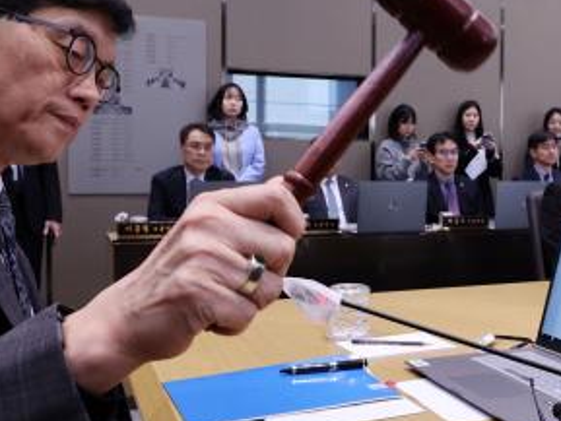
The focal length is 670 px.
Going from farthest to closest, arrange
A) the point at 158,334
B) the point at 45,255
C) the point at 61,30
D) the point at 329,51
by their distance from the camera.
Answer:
the point at 329,51 > the point at 45,255 > the point at 61,30 > the point at 158,334

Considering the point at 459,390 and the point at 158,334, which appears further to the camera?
the point at 459,390

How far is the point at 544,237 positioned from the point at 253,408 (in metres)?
2.01

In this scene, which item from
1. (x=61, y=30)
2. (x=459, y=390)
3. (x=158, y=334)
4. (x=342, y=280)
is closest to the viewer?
(x=158, y=334)

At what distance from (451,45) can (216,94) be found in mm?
4417

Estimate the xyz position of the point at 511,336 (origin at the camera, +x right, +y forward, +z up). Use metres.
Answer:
(0.51, 1.47, -0.28)

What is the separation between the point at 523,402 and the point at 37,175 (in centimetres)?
354

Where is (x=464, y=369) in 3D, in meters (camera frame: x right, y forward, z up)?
(0.34, 1.23, -0.29)

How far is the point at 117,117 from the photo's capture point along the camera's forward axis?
4.88 m

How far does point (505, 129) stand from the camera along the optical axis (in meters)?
6.04

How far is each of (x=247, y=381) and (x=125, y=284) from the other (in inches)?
27.8

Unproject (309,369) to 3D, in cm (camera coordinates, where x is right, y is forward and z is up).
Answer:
(5, 125, -30)

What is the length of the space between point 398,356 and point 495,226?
110 inches

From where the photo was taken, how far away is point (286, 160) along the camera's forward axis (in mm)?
5385

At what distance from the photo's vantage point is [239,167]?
494 centimetres

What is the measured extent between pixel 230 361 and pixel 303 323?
370mm

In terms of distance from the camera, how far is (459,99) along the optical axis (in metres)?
5.84

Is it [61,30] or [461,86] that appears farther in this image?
[461,86]

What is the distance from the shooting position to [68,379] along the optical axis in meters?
0.53

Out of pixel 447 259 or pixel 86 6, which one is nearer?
pixel 86 6

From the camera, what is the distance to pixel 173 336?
545 millimetres

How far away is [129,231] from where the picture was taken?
3.32m

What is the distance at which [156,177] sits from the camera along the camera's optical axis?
4316 mm
